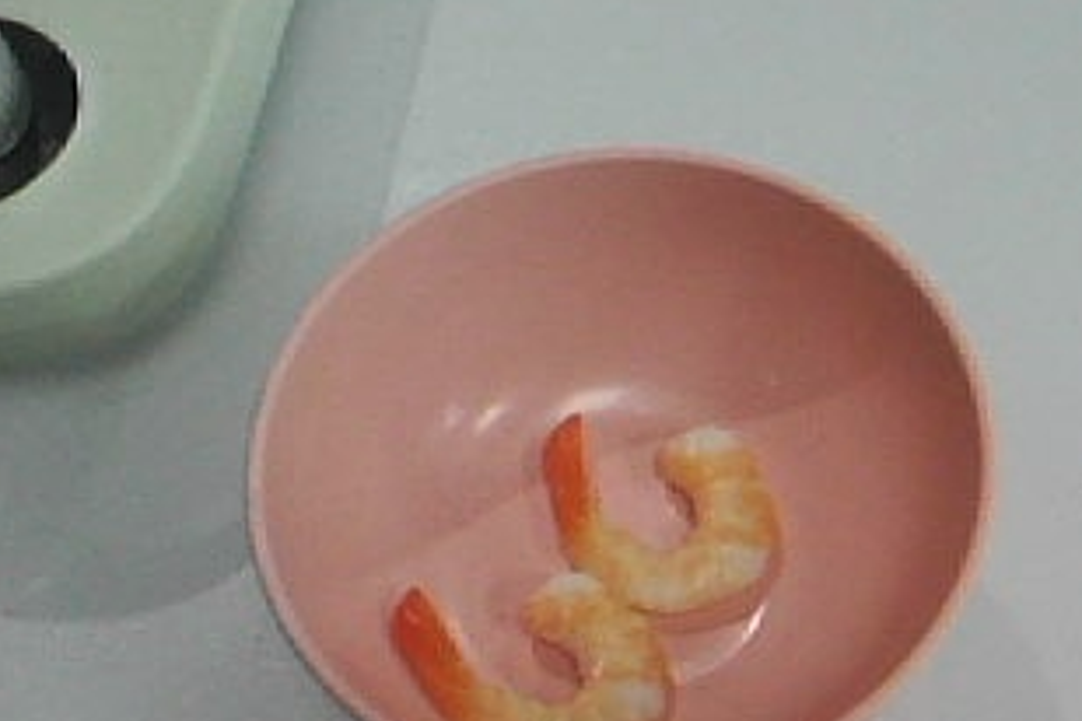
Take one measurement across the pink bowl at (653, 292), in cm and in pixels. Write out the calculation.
Real size ≈ 13.1 cm
Edge pixels: (250, 479), (989, 479)
Apparent size = 989 - 250 = 739 px
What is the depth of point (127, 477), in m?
0.373
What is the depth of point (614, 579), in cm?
34.5
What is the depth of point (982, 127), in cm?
41.9
